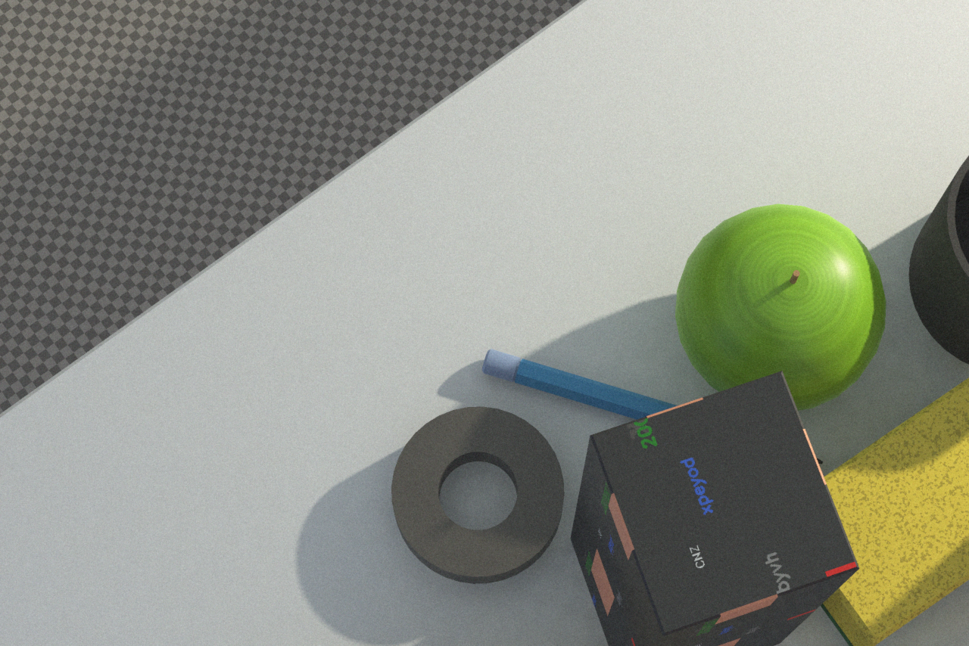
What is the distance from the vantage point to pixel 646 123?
0.907 meters

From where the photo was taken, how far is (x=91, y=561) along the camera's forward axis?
0.858 metres

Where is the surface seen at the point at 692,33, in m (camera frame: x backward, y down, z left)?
(-0.918, -0.126, -0.091)

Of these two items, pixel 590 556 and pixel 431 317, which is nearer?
pixel 590 556

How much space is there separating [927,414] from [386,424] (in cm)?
22.0

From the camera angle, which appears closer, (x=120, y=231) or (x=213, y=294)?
(x=213, y=294)

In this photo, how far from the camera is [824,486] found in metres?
0.664

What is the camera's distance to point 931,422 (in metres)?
0.829

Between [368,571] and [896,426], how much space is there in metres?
0.226

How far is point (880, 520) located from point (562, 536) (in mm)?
129

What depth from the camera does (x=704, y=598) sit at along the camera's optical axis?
0.655 m

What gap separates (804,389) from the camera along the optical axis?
81.8cm

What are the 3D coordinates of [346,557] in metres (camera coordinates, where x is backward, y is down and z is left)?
(-0.858, 0.096, 0.056)

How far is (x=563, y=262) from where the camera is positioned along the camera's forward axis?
89.1 cm

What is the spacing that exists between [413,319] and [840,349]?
0.183 metres

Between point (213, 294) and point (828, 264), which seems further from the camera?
point (213, 294)

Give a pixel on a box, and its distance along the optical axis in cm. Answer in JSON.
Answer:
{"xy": [709, 523], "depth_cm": 66.2}

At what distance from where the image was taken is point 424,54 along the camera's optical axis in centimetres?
183.7
